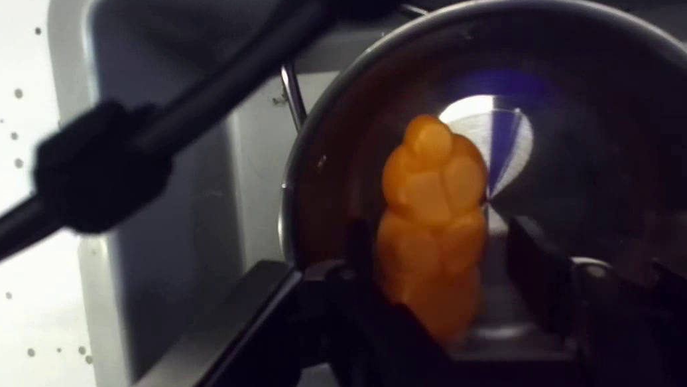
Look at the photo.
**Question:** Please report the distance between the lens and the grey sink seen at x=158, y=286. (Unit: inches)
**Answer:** 7.0 in.

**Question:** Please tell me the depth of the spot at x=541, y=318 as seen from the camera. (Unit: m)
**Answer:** 0.141 m.

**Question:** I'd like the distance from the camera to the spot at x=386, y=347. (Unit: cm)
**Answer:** 8.9 cm.

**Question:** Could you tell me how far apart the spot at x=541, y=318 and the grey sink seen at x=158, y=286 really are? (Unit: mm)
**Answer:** 130 mm.

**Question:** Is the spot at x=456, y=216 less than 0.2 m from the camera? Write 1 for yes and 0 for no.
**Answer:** 1

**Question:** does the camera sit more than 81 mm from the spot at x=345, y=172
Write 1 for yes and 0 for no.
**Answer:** 1

